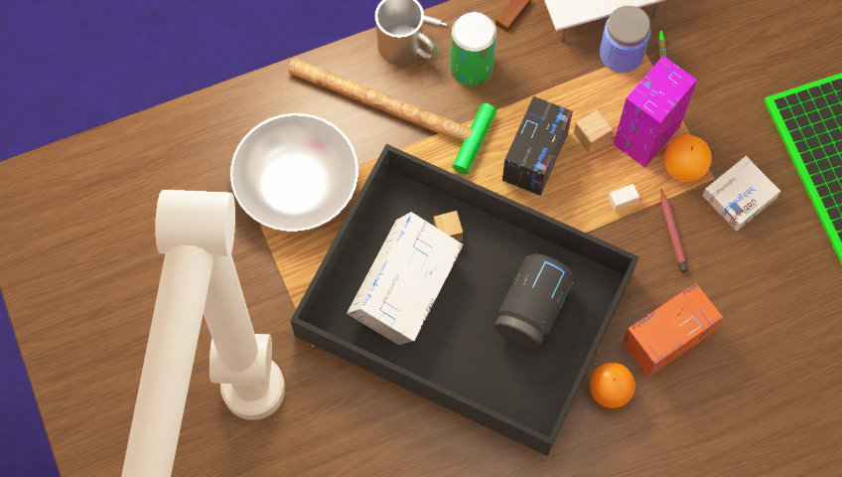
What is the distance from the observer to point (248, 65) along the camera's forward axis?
3.204m

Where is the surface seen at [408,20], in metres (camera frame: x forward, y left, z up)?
(2.317, 0.019, 0.337)

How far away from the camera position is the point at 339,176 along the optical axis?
223.3 cm

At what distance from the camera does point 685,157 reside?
2187mm

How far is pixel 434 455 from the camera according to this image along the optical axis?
82.60 inches

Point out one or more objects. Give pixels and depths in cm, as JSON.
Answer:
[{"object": "can", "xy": [473, 48], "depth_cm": 218.7}, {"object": "jar", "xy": [625, 39], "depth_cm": 221.4}]

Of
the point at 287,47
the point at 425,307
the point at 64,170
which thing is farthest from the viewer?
the point at 287,47

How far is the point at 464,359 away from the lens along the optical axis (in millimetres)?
2142

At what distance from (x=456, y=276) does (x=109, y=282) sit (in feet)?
1.662

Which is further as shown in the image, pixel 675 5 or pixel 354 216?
pixel 675 5

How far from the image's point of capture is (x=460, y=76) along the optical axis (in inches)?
89.60

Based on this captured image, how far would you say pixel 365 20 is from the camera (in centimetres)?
324.0

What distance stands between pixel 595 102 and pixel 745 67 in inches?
9.52

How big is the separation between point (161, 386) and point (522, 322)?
661mm

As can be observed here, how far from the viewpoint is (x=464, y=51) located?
7.203 feet

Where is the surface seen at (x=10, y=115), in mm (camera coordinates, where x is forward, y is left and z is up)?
(3164, 867, 259)

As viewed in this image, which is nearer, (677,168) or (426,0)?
(677,168)

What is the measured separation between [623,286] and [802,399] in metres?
0.305
